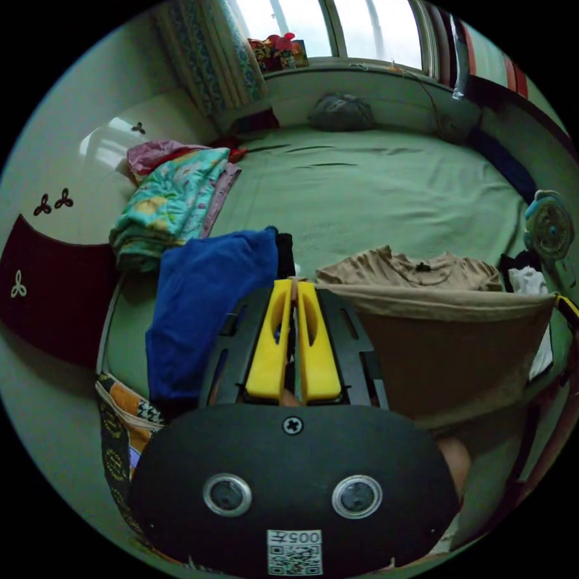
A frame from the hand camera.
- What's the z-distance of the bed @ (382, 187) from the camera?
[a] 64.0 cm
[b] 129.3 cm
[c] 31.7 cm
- a
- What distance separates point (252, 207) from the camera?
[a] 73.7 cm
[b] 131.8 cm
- a
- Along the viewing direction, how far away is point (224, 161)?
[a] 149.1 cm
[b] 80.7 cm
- b
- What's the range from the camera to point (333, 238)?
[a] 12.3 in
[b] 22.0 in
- b
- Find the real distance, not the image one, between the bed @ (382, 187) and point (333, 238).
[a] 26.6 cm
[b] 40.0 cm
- b
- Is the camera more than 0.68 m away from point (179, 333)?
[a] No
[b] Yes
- a
